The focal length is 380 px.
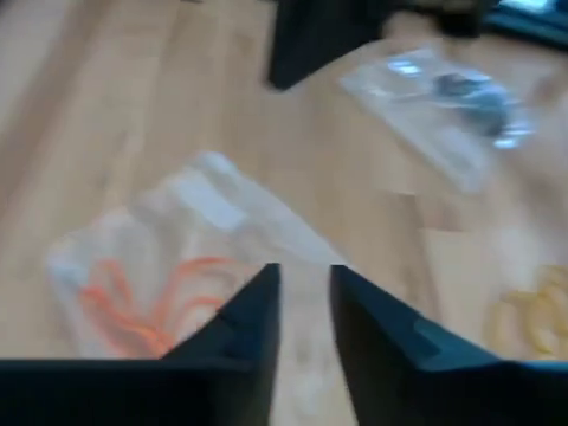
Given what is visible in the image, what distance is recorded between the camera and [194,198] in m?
0.261

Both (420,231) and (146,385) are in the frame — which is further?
(420,231)

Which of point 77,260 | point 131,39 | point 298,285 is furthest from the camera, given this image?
point 131,39

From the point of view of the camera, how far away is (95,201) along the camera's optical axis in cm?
23.9

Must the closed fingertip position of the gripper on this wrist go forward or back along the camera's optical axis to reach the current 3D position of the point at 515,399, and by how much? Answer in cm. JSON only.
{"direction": "back", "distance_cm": 7.2}

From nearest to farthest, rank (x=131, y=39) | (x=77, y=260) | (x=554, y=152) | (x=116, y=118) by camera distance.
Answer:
(x=77, y=260), (x=116, y=118), (x=131, y=39), (x=554, y=152)

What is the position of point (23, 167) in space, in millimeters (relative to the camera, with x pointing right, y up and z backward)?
(-167, 29, -239)

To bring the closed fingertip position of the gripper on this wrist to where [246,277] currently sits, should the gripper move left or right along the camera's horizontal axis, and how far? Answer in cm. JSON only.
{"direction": "left", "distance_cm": 3.1}

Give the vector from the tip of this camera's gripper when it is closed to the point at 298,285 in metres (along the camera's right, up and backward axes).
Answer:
(0.002, -0.027, -0.138)

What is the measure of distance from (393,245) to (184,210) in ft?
0.499

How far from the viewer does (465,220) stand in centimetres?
31.8

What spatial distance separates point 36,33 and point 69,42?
1.02 inches

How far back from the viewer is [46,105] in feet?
0.888

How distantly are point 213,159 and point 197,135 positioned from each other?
0.084ft

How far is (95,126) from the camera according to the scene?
272mm

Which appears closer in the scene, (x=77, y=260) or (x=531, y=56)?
(x=77, y=260)

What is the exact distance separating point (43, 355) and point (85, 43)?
10.03 inches

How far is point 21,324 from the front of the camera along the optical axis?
19.1 centimetres

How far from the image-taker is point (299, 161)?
30.5 centimetres

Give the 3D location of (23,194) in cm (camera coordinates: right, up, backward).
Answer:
(-16.0, 1.1, -22.9)

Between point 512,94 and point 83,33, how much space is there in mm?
464

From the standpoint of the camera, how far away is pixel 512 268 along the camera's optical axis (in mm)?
303

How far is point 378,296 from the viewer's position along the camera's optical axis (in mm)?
82

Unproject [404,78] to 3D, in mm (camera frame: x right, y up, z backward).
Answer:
(125, 140, -404)

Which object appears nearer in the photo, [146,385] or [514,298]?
[146,385]

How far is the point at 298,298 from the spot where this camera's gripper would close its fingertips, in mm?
137

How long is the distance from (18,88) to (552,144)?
505mm
